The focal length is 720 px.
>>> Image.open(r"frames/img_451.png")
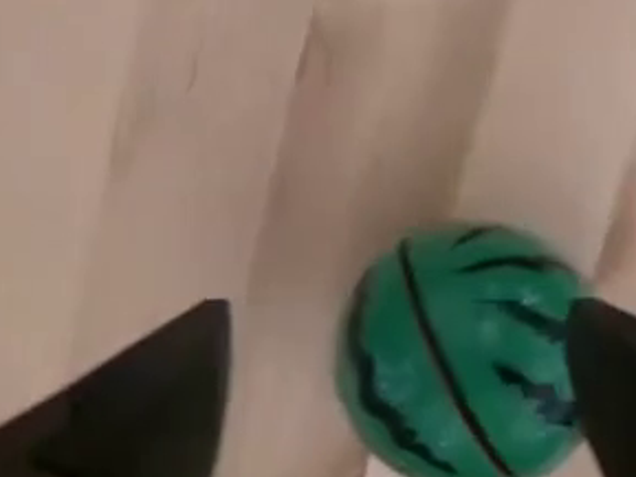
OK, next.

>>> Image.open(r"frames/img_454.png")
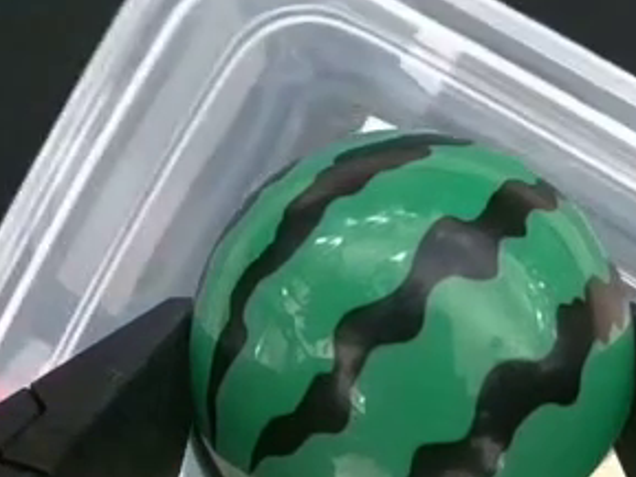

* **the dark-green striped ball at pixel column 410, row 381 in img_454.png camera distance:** 7.9 centimetres
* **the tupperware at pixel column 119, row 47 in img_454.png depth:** 10.3 centimetres
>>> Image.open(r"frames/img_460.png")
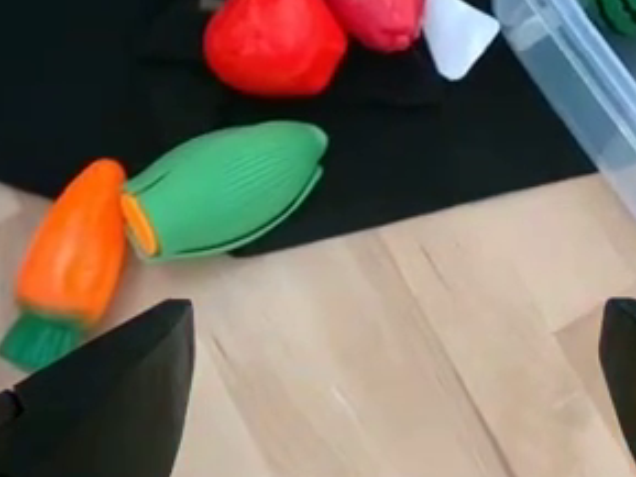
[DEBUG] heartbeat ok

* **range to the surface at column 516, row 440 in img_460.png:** 31.4 centimetres
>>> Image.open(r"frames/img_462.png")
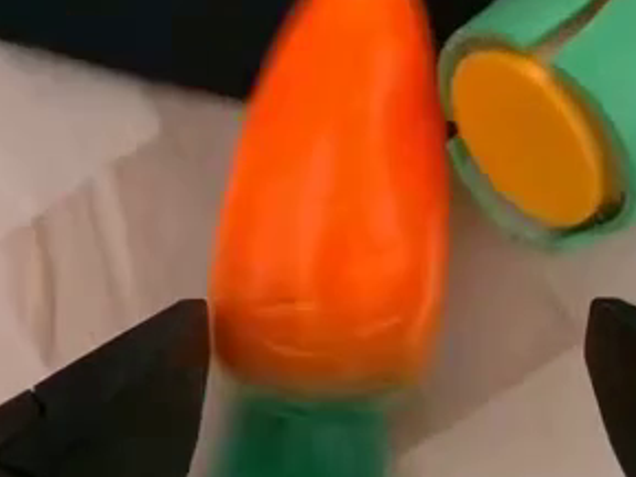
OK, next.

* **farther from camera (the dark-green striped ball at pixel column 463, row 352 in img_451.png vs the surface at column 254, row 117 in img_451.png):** the surface at column 254, row 117 in img_451.png
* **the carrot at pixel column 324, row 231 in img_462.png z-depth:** 10.3 centimetres
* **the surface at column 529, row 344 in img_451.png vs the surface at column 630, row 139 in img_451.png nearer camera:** the surface at column 529, row 344 in img_451.png
